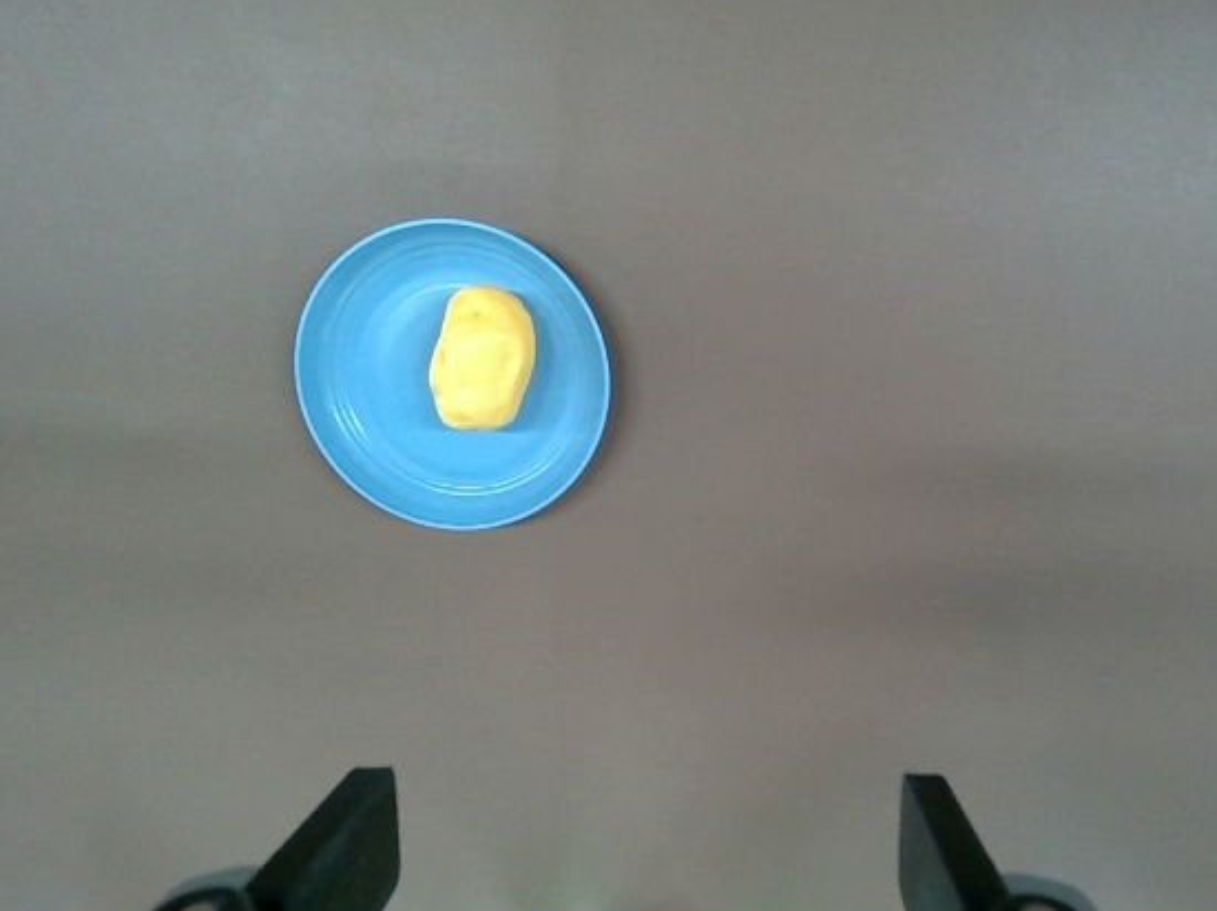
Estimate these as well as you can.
(1) For a product photo, which of the light-blue plate at (370, 321) or the yellow potato would fit in the smaller light tent?
Solution: the yellow potato
(2) Would someone be mistaken to describe the yellow potato as bigger than the light-blue plate at (370, 321)?
Solution: yes
